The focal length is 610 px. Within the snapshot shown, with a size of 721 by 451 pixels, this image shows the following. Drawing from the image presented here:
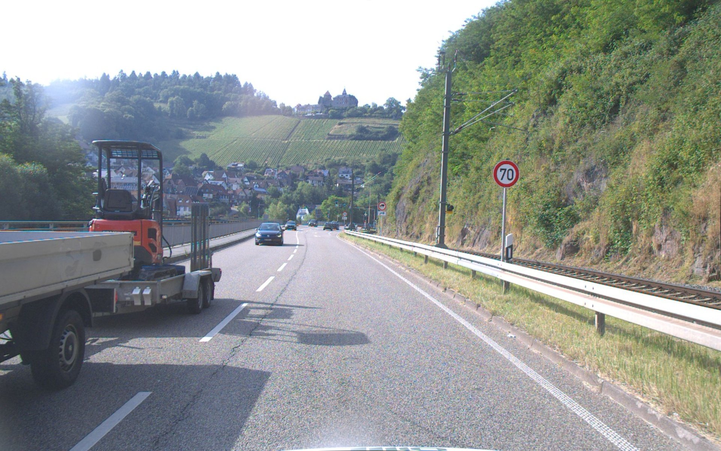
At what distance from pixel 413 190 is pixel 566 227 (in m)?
39.9

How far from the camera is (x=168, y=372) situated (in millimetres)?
6252

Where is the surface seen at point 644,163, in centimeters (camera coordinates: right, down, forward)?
(1080, -217, 2353)

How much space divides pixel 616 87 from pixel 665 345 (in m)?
30.1

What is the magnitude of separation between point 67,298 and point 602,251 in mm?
25804

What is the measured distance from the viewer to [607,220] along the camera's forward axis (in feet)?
91.2

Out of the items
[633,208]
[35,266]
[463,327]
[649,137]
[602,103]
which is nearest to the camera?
[35,266]

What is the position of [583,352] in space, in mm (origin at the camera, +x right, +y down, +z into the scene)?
(2313, 1326, 6458)

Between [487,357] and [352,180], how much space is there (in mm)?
69620

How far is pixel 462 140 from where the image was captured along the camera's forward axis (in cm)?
5611

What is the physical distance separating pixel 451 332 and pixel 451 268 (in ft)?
27.4

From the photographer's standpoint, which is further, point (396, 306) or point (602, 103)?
point (602, 103)

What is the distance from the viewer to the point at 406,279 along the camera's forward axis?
1694 centimetres

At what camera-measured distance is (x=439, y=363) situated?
6654 millimetres

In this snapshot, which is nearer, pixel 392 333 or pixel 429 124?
pixel 392 333

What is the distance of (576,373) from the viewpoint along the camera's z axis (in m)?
6.26

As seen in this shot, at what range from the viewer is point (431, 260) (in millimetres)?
21704

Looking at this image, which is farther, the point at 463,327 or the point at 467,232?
the point at 467,232

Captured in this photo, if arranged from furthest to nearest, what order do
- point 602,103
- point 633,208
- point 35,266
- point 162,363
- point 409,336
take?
point 602,103, point 633,208, point 409,336, point 162,363, point 35,266

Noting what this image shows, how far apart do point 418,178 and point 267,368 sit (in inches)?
2575

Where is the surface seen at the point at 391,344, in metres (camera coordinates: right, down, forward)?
(0.33, 1.48, 7.72)

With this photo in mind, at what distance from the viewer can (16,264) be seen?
4.56 metres

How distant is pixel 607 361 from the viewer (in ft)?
19.5
